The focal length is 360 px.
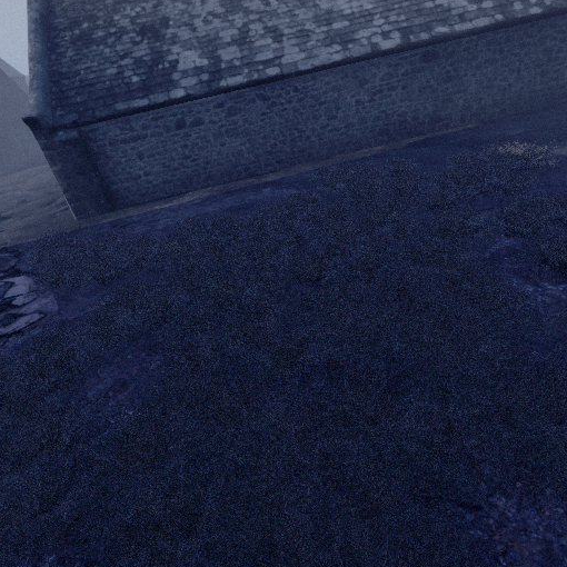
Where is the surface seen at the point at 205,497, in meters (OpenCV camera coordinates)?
(-0.70, 1.89, 3.06)

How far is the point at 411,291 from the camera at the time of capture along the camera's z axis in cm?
466

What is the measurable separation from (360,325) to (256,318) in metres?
1.39

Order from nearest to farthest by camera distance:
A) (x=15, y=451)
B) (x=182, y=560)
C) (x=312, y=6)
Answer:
(x=182, y=560) < (x=15, y=451) < (x=312, y=6)

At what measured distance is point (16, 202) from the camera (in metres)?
16.1

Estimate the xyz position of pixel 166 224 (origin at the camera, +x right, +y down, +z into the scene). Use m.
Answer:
(-3.38, -1.69, 10.04)

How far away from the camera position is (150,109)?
430 inches

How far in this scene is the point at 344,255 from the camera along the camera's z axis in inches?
246

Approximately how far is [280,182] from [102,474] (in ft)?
31.7

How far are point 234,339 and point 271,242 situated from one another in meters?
2.82

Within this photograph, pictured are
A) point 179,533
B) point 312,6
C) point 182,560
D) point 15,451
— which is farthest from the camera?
point 312,6

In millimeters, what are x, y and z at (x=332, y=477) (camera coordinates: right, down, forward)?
(427, 1714, 3137)

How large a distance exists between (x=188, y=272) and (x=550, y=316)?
219 inches

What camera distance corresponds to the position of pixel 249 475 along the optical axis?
9.97 ft

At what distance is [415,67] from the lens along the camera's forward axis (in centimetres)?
1201

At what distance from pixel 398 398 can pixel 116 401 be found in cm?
352

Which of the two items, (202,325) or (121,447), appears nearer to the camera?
(121,447)

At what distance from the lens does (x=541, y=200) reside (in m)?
6.67

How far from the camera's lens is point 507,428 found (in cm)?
329

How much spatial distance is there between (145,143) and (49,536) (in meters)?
11.2

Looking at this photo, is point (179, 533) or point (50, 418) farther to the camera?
point (50, 418)

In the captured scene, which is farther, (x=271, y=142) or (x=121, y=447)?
(x=271, y=142)

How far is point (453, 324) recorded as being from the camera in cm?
430
